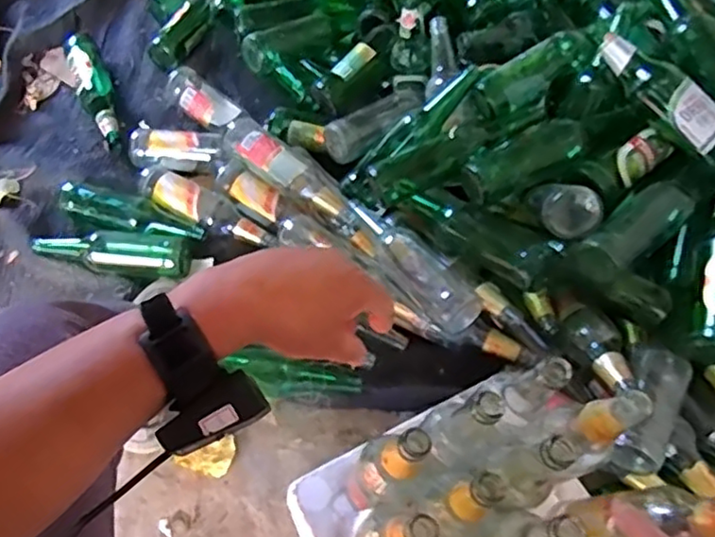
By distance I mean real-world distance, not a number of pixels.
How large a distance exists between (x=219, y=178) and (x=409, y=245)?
360 millimetres

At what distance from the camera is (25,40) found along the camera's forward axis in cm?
132.4

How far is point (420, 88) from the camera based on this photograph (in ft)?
3.87

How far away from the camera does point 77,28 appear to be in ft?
4.53

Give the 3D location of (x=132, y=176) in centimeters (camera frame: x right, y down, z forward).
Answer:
(-42.7, -17.3, 117.5)

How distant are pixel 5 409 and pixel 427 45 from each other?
98.1 cm

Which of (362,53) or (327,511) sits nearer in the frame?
(327,511)

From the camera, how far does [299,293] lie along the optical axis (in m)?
0.45

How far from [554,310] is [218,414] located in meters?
0.72

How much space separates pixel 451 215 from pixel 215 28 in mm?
721

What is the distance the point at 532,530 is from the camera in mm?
602

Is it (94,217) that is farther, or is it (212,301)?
(94,217)

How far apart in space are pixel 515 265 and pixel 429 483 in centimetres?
38.5

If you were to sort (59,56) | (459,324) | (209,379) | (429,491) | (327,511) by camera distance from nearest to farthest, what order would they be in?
(209,379) < (429,491) < (327,511) < (459,324) < (59,56)

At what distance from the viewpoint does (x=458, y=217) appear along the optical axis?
3.311 feet

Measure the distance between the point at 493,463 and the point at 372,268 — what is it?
44.1 centimetres

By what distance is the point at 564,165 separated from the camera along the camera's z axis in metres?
1.01

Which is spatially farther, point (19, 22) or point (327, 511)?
point (19, 22)

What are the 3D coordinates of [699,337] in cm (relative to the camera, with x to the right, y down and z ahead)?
(42.9, 9.3, 91.2)

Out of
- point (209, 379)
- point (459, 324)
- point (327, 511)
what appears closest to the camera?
point (209, 379)

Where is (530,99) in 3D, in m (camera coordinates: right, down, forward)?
(0.258, -0.260, 1.080)

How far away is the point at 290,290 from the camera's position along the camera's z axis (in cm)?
44.3

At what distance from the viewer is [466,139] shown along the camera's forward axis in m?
1.04
